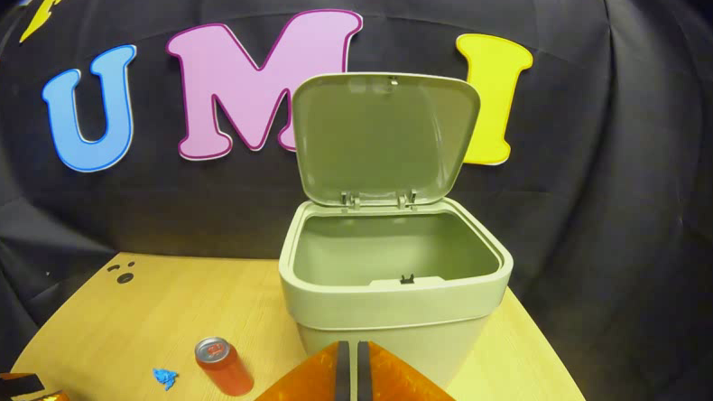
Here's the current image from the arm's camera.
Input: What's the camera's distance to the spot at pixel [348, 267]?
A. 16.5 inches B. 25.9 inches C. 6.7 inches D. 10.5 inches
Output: A
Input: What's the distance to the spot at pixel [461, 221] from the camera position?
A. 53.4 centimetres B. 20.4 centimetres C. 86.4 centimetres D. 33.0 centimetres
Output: D
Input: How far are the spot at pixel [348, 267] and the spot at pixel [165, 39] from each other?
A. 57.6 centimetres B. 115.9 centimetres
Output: A
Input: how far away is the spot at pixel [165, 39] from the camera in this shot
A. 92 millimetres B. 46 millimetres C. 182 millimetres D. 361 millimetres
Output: D
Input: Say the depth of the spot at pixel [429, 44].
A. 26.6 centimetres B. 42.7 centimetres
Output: B
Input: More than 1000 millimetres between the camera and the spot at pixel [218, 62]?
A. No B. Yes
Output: A
